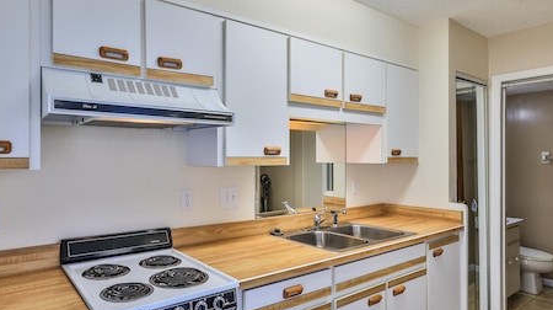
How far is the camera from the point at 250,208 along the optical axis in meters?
2.33

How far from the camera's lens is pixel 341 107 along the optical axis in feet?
8.16

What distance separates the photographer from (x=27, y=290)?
4.24 ft

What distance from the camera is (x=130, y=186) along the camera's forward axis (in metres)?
1.82

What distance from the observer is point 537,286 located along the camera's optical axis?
4.25 m

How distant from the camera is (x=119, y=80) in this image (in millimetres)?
1504

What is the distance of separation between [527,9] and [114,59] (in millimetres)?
3004

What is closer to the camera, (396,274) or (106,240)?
(106,240)

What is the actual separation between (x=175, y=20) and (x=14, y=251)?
4.05 ft

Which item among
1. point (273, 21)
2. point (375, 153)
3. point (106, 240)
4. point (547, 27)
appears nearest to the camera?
point (106, 240)

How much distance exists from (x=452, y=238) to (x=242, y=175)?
1.66 m

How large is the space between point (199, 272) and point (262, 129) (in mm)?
829

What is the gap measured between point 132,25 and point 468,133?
9.94 ft

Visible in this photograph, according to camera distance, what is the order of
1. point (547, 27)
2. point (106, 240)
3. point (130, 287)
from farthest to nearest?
point (547, 27)
point (106, 240)
point (130, 287)

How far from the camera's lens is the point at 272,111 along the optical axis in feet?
6.82

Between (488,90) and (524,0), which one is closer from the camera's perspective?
(524,0)

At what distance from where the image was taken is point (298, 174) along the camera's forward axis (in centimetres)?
270

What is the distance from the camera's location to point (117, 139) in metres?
1.78

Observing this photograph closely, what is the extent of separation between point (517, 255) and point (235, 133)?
11.7ft

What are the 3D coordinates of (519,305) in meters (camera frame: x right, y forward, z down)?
(2.31, 3.89, 1.46)

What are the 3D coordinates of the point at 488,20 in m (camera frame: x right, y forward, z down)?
(1.65, 3.20, -1.06)

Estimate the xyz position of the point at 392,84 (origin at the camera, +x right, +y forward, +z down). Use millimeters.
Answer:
(848, 2924, -526)

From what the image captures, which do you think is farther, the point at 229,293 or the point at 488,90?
the point at 488,90
